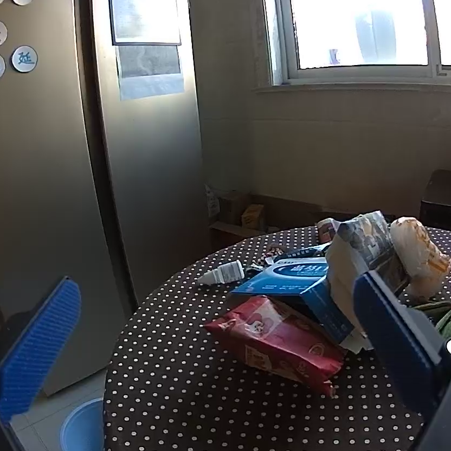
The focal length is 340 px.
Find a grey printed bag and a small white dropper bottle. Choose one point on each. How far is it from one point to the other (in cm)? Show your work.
Grey printed bag: pixel (361, 255), depth: about 28.1 cm
Small white dropper bottle: pixel (223, 271), depth: about 41.3 cm
Difference across the image: about 13.1 cm
Depth difference = 41.3 - 28.1 = 13.2 cm
Total distance = sqrt(difference across the image^2 + depth difference^2) = sqrt(13.1^2 + 13.2^2) = 18.6 cm
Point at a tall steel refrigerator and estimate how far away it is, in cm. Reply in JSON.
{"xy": [71, 146], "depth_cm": 90.6}
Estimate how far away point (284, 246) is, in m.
0.47
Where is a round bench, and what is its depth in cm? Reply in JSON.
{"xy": [266, 444], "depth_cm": 18.6}
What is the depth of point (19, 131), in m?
0.78
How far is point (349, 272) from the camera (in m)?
0.27
